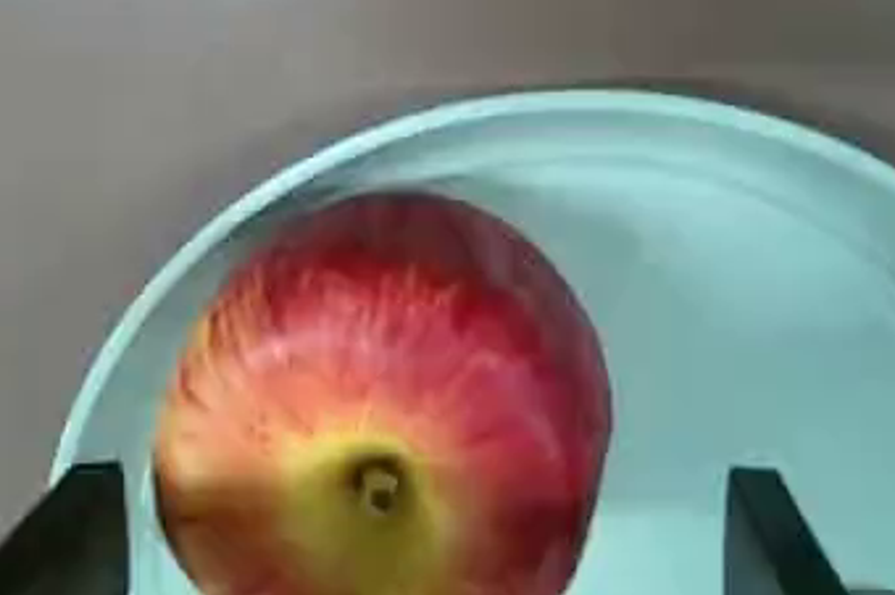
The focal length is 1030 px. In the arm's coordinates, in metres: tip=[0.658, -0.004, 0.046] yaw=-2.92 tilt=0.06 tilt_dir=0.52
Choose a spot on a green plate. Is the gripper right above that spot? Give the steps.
Green plate: at (806, 319)
Spot straight below the gripper: (432, 482)
Gap right in the picture ≈ 0.063 m
Gap up in the picture ≈ 0.017 m
Picture right, in the arm's axes = (cos(yaw), sin(yaw)) = (cos(-2.92), sin(-2.92)) = (-0.976, -0.220)
Picture up, in the arm's axes = (-sin(yaw), cos(yaw)) = (0.220, -0.976)
Move = gap right · picture right + gap up · picture up = 0.063 · (-0.976, -0.220) + 0.017 · (0.220, -0.976) = (-0.058, -0.030) m
Target = tip + move = (0.658, -0.004) + (-0.058, -0.030) = (0.600, -0.034) m
Distance to move = √((-0.058)² + (-0.030)²) = 0.065 m
Lined up (within 0.02 m)? 0.065 ≥ 0.02, so no
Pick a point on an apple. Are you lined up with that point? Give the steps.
Apple: at (385, 427)
Spot straight below the gripper: (432, 482)
Gap right in the picture ≈ -0.004 m
Gap up in the picture ≈ 0.015 m
Picture right, in the arm's axes = (cos(yaw), sin(yaw)) = (cos(-2.92), sin(-2.92)) = (-0.976, -0.220)
Picture up, in the arm's axes = (-sin(yaw), cos(yaw)) = (0.220, -0.976)
Move = gap right · picture right + gap up · picture up = -0.004 · (-0.976, -0.220) + 0.015 · (0.220, -0.976) = (0.007, -0.014) m
Target = tip + move = (0.658, -0.004) + (0.007, -0.014) = (0.665, -0.018) m
Distance to move = √(0.007² + (-0.014)²) = 0.016 m
Lined up (within 0.02 m)? 0.016 < 0.02, so yes
